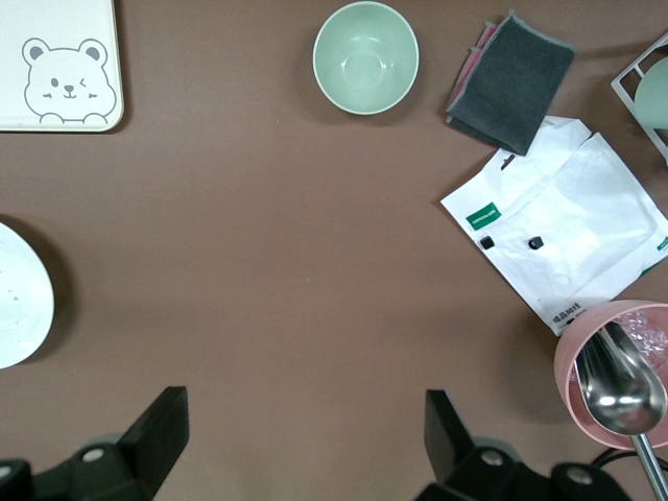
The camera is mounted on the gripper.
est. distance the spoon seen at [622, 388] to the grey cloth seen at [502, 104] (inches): 15
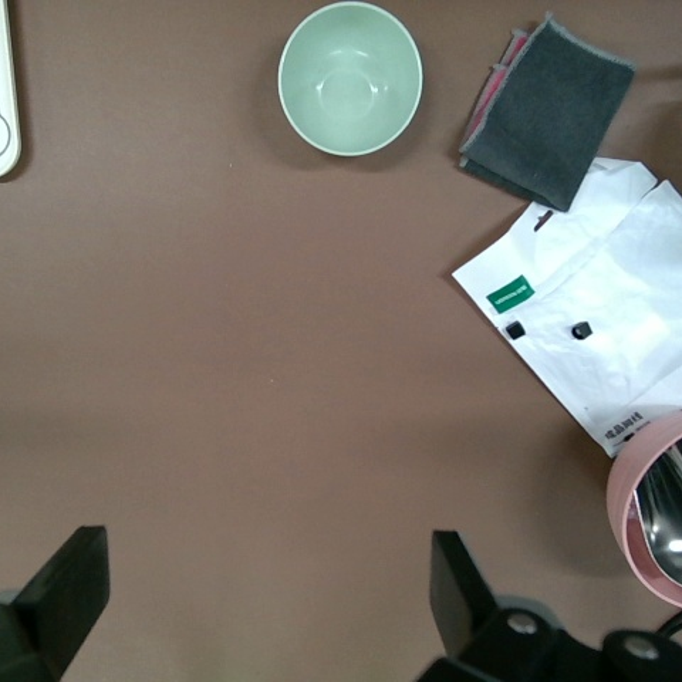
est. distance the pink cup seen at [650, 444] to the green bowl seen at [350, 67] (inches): 18
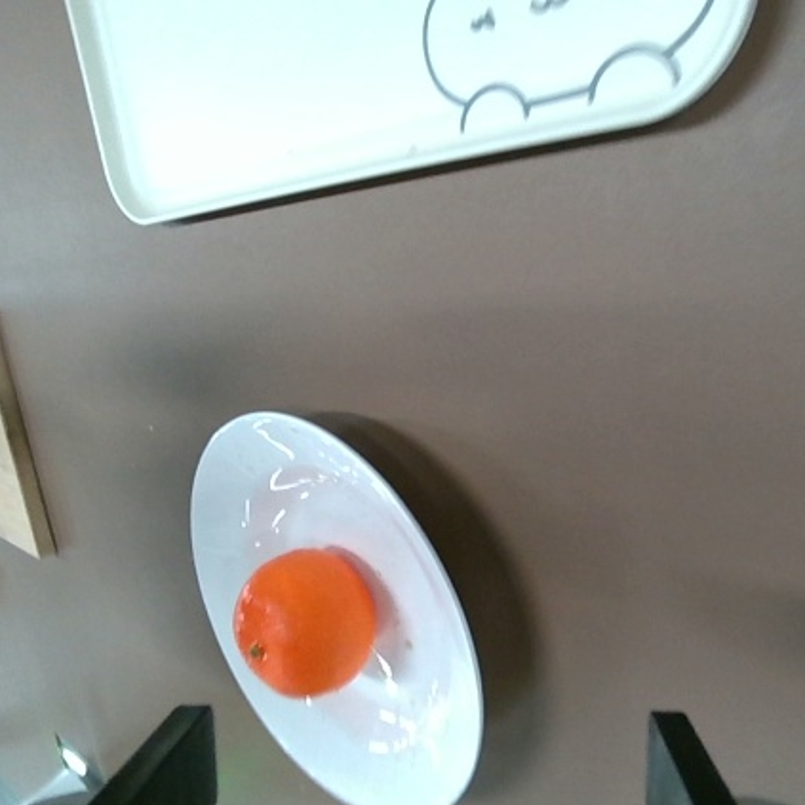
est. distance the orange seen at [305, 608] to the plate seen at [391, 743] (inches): 4
